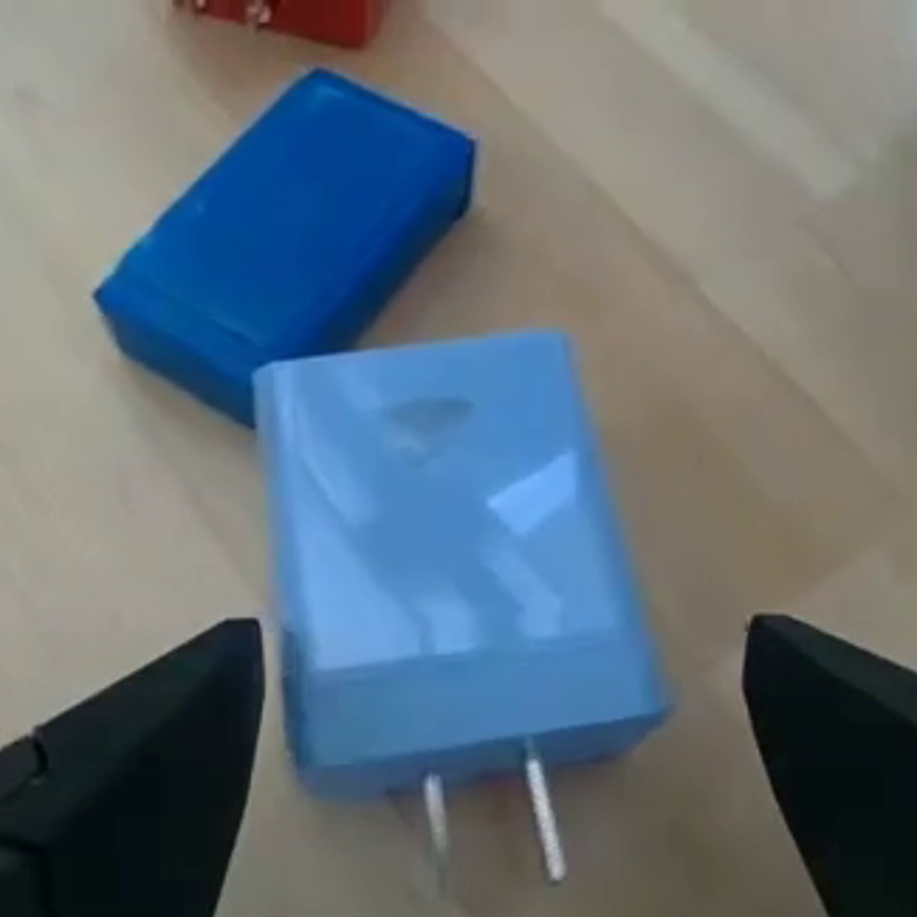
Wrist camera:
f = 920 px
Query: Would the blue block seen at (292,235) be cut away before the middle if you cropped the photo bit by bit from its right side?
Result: no
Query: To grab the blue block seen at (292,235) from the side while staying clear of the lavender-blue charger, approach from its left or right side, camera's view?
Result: left
